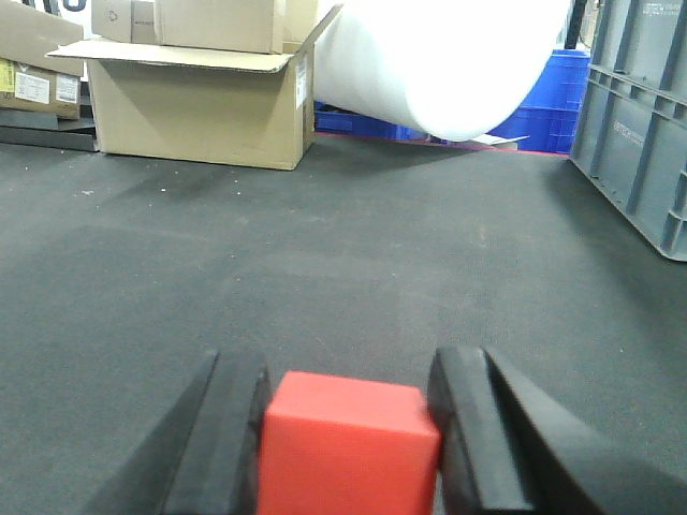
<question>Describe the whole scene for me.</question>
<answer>A gripper with two dark fingers is at the bottom of the view with a red block between them, over a dark grey surface. Behind it are cardboard boxes on the left, a big white rounded object and blue plastic bins in the middle, and a grey plastic crate on the right.</answer>
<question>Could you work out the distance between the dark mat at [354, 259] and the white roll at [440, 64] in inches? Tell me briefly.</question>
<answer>They're about 22 inches apart.</answer>
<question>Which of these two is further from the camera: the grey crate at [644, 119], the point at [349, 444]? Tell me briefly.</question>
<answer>The grey crate lies farther out.</answer>
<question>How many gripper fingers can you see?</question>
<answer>Two gripper fingers are visible.</answer>
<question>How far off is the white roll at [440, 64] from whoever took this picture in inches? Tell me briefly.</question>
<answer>I'd say 44 inches.</answer>
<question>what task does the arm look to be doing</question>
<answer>Gripping a red block.</answer>
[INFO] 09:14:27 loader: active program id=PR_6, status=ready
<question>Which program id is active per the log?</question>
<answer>The active program id is PR_6.</answer>
